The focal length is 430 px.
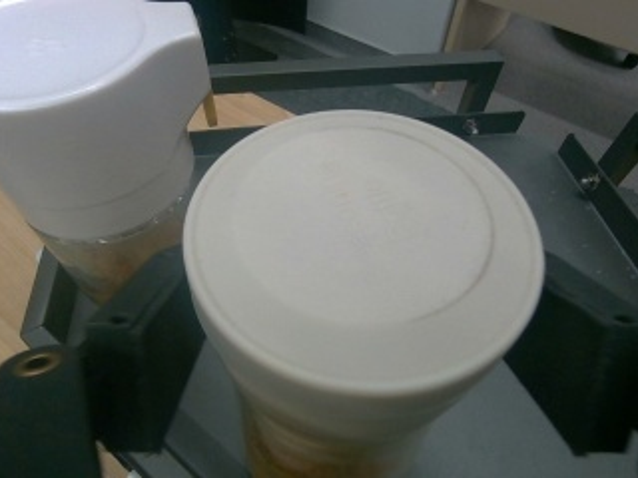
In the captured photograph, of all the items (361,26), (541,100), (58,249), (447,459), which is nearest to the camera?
(58,249)

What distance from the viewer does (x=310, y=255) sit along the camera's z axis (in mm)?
61

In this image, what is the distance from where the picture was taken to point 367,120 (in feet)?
0.254

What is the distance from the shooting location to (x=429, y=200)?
0.068 meters

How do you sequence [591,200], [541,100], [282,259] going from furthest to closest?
[541,100], [591,200], [282,259]

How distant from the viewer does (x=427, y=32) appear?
5.096 ft

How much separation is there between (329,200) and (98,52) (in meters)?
0.066

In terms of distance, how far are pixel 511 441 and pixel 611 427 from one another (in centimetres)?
10.2

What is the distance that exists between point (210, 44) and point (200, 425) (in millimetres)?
1589

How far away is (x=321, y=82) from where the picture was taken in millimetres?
221

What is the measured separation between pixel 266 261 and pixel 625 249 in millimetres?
212

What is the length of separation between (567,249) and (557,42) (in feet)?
6.301

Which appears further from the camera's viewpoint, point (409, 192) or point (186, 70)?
point (186, 70)

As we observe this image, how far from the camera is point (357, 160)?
72 mm

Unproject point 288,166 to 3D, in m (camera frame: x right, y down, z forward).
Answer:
(-0.005, -0.012, 0.070)

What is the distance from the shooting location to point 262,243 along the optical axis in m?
0.061

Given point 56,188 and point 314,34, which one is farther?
point 314,34

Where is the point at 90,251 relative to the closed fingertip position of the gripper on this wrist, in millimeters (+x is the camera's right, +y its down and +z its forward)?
(-73, -3, 12)

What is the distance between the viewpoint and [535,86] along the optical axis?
1.552 m

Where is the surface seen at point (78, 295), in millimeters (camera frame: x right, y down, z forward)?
(-105, 25, 188)

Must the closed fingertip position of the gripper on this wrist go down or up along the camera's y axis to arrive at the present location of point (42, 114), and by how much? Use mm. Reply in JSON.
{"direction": "up", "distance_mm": 32}

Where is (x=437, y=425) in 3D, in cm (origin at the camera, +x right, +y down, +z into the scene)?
(4.4, 6.9, 16.1)

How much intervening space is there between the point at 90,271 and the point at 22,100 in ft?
0.215

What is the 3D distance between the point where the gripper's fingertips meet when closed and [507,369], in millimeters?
102

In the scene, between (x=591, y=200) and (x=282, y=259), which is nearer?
(x=282, y=259)

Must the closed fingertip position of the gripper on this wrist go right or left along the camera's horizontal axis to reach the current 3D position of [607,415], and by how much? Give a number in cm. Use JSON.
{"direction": "right", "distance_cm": 3.9}

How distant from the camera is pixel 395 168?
0.071 m
